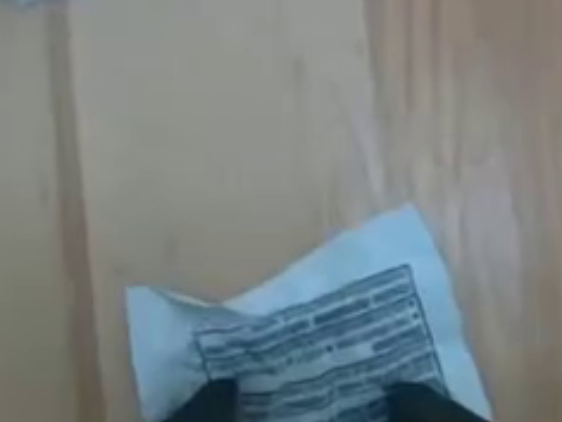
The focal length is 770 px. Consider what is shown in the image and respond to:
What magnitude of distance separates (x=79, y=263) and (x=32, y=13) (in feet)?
0.105

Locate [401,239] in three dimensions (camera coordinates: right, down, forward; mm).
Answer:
(15, 4, 99)

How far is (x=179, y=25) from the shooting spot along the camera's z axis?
0.326ft

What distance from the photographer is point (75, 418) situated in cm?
9.5

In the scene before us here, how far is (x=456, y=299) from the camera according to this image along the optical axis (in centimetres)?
9.9

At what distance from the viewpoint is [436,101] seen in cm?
10.1

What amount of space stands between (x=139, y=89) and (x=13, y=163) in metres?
0.018

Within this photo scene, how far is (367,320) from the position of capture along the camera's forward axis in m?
0.098

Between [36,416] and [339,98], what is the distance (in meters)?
0.055

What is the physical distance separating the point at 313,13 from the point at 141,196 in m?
0.032

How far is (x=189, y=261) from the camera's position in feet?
0.319

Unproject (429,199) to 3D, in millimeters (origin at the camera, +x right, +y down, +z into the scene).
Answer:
(19, -1, 100)

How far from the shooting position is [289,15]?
101 mm

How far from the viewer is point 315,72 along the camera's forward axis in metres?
0.100

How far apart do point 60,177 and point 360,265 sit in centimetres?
3.9

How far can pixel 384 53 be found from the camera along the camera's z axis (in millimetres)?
101

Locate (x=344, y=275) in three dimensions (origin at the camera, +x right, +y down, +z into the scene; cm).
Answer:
(0.8, 0.8, 9.8)
